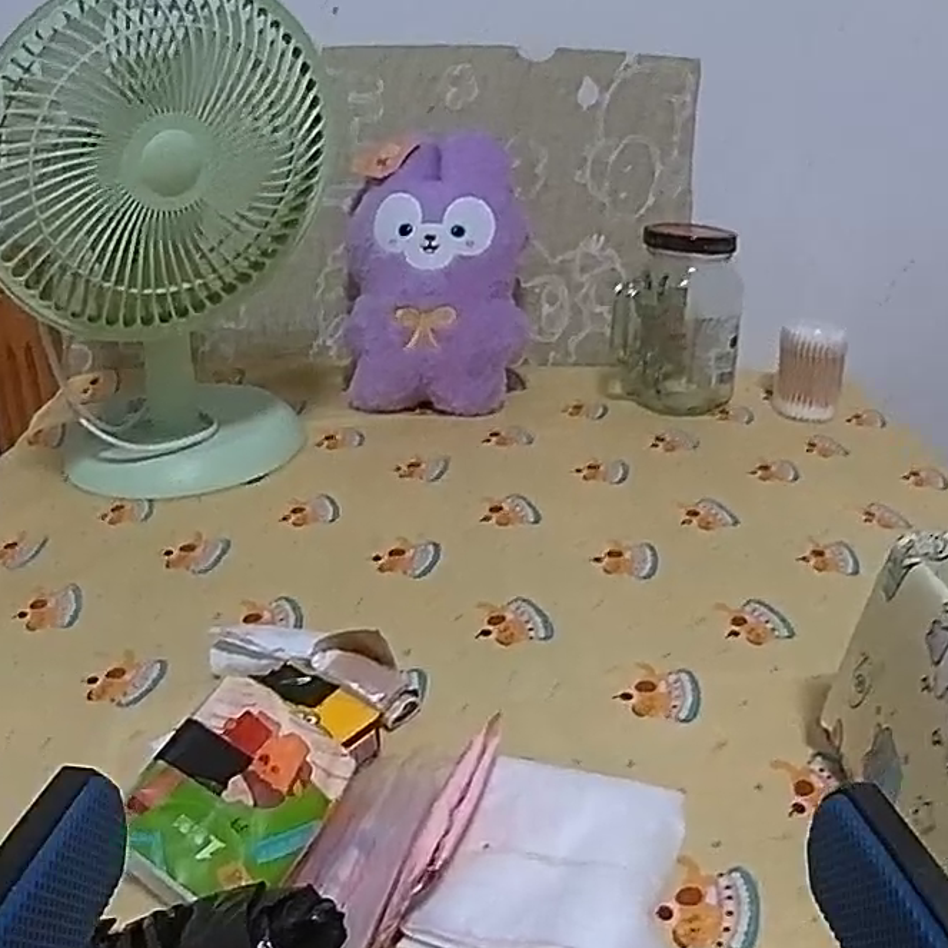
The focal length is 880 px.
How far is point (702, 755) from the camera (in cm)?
33.3
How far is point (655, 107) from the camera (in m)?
0.671
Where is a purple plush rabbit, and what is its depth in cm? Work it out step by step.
Pixel: (431, 290)
Edge pixels: (349, 273), (518, 273)
Size in pixels = 518 - 349 = 169 px
Actual size ~ 13.0 cm
Distance = focal length * actual size / size in pixels = 880 * 13.0 / 169 = 67.7 cm
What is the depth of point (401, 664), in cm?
39.0
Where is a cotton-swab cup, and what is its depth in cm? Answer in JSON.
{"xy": [808, 369], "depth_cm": 65.4}
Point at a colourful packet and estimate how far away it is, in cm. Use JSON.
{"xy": [238, 790], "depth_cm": 26.0}
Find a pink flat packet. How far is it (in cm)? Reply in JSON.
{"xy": [402, 840], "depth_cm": 26.1}
